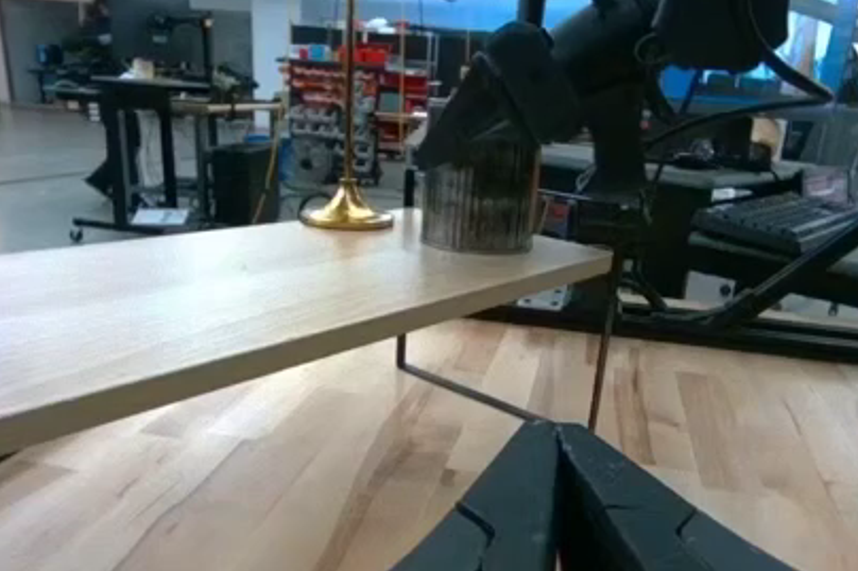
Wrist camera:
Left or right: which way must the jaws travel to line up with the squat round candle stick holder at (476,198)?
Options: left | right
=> left
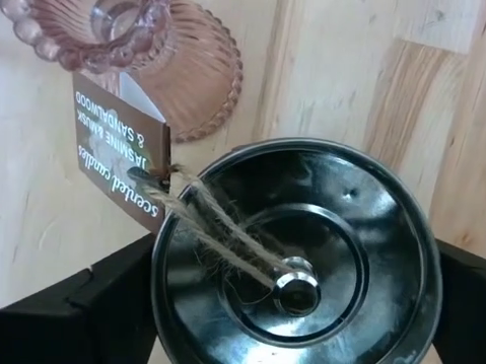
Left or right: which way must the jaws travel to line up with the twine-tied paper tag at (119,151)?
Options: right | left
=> left
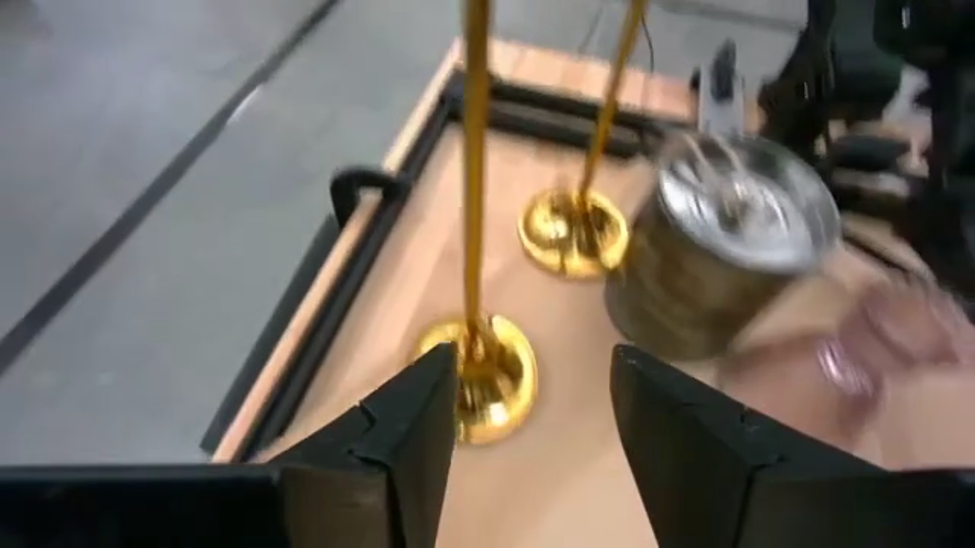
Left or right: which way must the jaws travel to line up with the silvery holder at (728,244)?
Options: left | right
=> right
